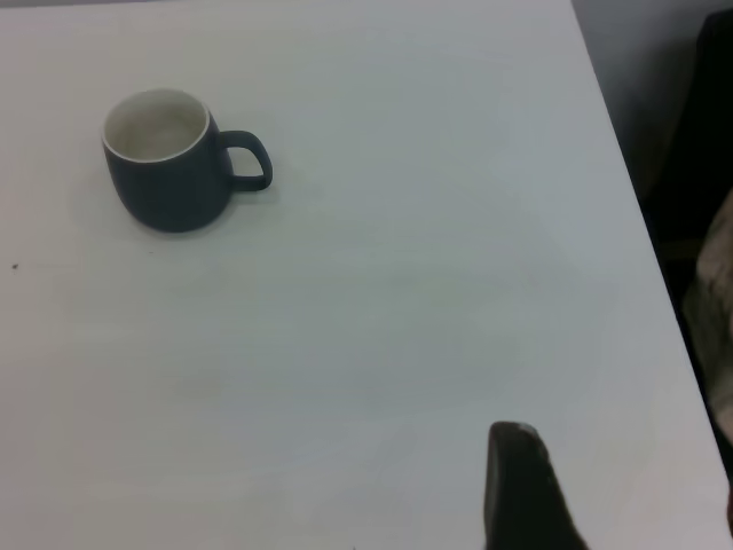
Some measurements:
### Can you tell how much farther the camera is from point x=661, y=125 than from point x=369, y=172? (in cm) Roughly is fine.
39 centimetres

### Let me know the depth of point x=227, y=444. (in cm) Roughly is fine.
48 centimetres

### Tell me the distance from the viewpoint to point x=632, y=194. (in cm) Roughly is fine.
59 centimetres

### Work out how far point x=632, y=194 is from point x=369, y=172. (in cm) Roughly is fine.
22 centimetres

